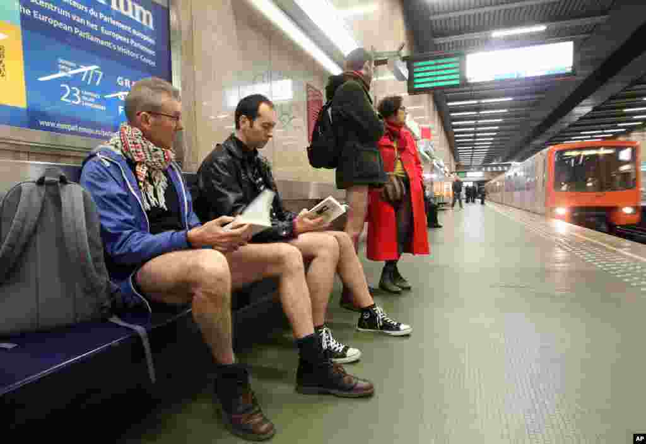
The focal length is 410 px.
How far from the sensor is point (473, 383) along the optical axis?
5.66 ft

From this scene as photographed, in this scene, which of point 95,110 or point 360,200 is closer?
point 95,110

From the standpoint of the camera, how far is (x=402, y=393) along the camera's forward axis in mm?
1650

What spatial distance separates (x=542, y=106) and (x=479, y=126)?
742 centimetres

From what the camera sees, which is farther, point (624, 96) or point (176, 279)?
point (624, 96)

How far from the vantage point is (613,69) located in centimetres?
1381

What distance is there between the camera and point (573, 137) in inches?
1270

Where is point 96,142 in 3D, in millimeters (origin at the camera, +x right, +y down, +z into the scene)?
(-1155, -408, 2094)

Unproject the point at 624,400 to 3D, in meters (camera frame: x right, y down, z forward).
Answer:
(1.15, 0.68, 1.56)

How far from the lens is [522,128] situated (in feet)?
90.1

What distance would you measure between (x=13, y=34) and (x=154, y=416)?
164 cm

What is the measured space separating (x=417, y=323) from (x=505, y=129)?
29.7 m

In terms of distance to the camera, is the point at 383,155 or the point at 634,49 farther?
the point at 634,49

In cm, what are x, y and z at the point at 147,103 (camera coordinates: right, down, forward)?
(-66, -45, 155)

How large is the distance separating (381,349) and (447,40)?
12.9 metres

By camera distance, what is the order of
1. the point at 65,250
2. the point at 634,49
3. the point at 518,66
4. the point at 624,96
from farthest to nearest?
the point at 624,96 > the point at 634,49 > the point at 518,66 > the point at 65,250

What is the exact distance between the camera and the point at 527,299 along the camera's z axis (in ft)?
9.79

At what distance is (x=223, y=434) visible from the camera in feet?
4.59

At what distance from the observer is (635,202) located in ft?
31.9

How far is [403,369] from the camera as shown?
187 cm

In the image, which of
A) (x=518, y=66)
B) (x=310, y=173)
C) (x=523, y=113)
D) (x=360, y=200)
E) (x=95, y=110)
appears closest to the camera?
(x=95, y=110)

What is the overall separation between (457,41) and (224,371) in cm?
1385

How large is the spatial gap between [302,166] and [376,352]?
3.48 m
